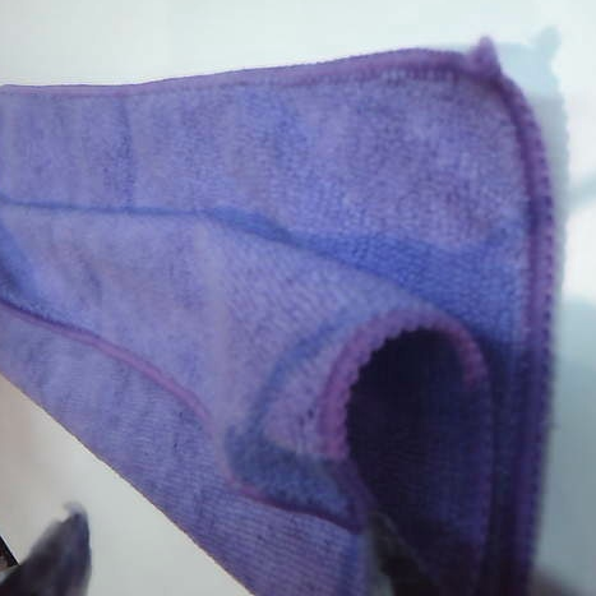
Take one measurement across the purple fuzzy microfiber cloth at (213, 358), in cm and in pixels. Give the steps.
Actual size ≈ 13.4 cm
Endpoints: (213, 75), (213, 555)
Size in the image = 555 − 75 = 480 px
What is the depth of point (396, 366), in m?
0.123
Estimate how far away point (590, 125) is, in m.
0.095
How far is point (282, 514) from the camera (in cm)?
14.3
